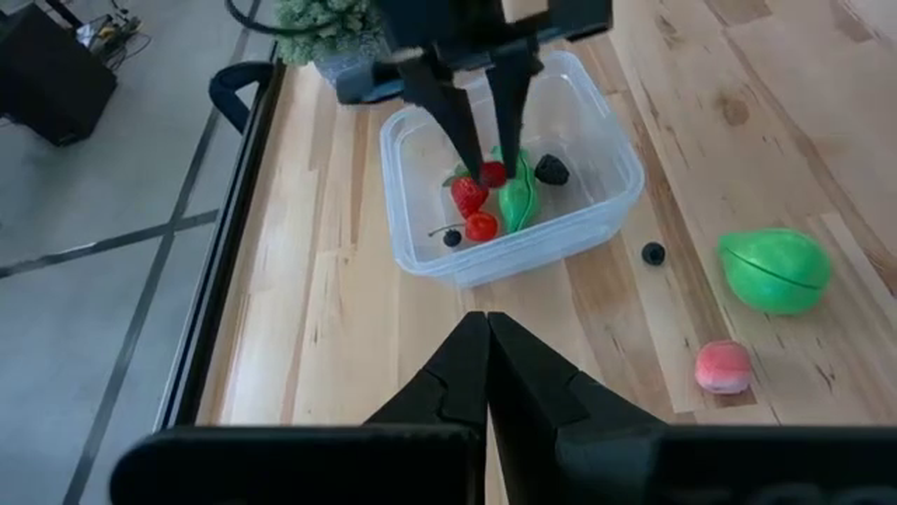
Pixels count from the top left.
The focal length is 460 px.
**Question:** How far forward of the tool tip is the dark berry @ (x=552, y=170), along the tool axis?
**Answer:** About 10.5 inches, forward only.

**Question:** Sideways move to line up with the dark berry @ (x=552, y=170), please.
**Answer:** My estimate is 2.7 inches to the right.

